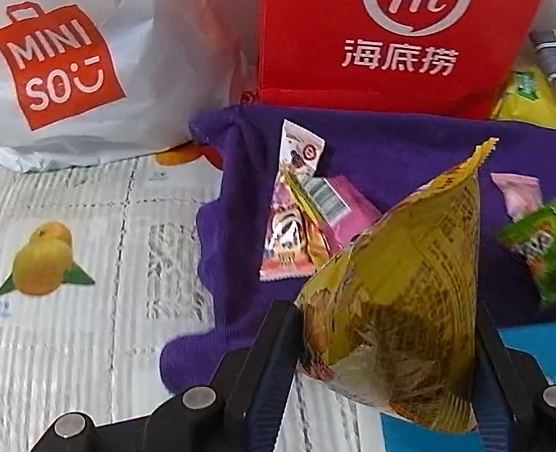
What depth does the camera see the surface at [104, 406] at? A rough figure will do.
26 cm
What depth does the camera see the surface at [55, 252] at? A rough figure will do.
32 cm
What depth does the camera see the bed at [44, 349] at? A rough figure will do.
27 cm
What depth does the camera see the yellow snack bag at [407, 305] at? A rough figure will do.
8 cm
What depth does the camera see the surface at [98, 46] at? A rough figure will do.
27 cm
